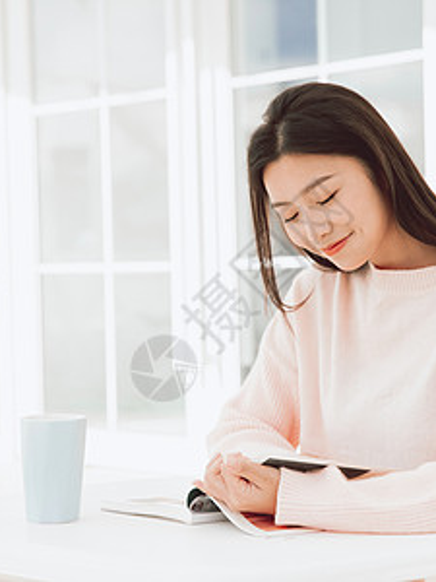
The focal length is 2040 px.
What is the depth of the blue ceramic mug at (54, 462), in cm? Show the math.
Edge pixels: (54, 414), (54, 524)
Real size ≈ 11.2 cm
Apparent size = 524 - 414 = 110 px
Depth = focal length × real size / apparent size = 2040 × 11.2 / 110 = 207.7 cm
